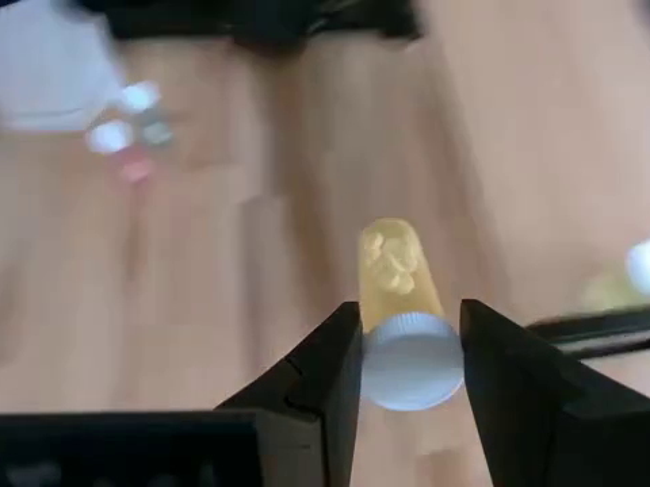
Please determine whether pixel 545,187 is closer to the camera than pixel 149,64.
yes
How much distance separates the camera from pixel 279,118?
around 47.1 cm
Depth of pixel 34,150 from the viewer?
around 45.3 cm
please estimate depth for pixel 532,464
around 6.2 cm
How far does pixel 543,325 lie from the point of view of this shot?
around 20.5 cm
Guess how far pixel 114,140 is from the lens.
around 39.0 cm
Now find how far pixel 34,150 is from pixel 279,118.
around 23.6 cm
